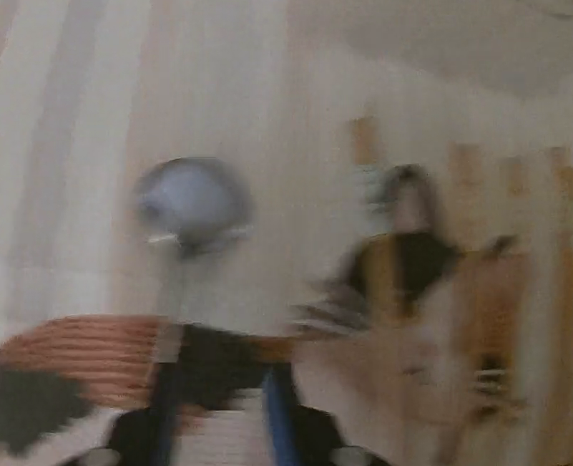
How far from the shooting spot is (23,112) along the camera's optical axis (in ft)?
0.337

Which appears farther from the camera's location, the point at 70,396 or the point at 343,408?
the point at 343,408

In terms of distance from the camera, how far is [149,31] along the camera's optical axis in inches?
4.57

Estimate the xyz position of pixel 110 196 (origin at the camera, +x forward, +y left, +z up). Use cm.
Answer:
(10.6, 4.5, 1.0)

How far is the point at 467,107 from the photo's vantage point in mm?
144

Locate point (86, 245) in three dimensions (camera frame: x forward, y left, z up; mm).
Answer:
(103, 51, -3)

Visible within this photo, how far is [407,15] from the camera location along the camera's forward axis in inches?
5.66

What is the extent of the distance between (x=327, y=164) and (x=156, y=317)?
6.5 centimetres

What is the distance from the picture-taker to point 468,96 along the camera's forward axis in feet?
0.475

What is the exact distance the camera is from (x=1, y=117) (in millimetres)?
101

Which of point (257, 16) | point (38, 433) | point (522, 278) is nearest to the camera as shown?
point (38, 433)

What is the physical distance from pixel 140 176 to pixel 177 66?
0.035m

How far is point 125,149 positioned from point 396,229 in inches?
3.18

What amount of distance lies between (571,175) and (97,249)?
0.181 m

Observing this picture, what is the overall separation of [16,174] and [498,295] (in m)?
0.167

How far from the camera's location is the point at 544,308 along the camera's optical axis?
6.40 inches

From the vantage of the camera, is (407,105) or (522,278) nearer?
(407,105)

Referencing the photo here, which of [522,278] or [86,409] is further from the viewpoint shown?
[522,278]

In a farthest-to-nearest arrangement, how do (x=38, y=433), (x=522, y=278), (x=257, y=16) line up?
1. (x=522, y=278)
2. (x=257, y=16)
3. (x=38, y=433)

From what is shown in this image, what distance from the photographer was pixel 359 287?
13.1cm

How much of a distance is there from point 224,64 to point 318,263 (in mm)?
63

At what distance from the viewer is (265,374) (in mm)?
121

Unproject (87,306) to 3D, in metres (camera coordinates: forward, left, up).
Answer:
(0.102, 0.050, -0.019)
